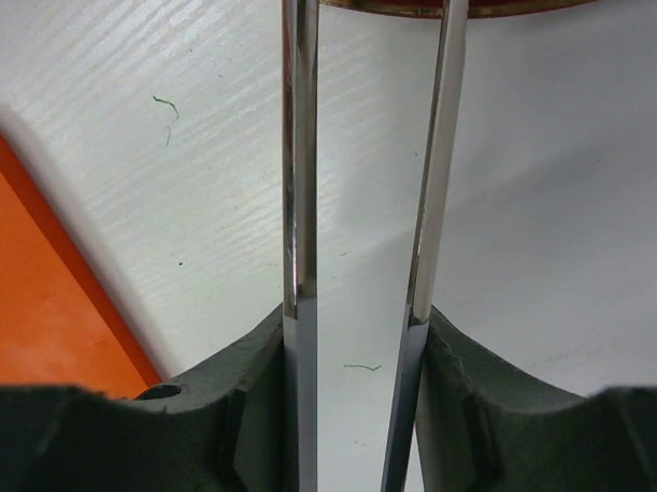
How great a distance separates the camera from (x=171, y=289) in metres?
0.210

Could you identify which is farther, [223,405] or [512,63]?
[512,63]

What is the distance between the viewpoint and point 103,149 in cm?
18.5

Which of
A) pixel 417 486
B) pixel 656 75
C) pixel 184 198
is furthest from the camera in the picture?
pixel 417 486

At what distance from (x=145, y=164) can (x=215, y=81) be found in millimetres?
45

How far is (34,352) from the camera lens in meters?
0.239

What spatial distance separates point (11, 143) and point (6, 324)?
0.094 m

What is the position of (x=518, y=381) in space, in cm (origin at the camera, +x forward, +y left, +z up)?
(7.8, -3.3, -2.4)

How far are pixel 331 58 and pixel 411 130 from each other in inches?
1.40

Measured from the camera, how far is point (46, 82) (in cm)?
17.7

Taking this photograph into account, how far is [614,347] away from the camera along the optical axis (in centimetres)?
18.3

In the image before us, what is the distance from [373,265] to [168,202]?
0.282 feet

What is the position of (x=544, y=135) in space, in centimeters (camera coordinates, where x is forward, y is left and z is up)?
(15.2, -7.3, 3.7)

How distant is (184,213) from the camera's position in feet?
0.627

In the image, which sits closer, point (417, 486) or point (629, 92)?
point (629, 92)

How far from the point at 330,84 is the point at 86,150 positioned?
0.100m

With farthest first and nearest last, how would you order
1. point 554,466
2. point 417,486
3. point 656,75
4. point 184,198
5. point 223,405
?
1. point 417,486
2. point 184,198
3. point 656,75
4. point 223,405
5. point 554,466

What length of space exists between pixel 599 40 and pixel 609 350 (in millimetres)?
122

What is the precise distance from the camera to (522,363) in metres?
0.195

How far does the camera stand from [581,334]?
18.3 centimetres

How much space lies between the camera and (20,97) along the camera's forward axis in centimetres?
18.1

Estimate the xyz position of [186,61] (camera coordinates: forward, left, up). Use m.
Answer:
(0.163, 0.048, 0.063)

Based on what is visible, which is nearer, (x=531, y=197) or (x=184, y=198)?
(x=531, y=197)
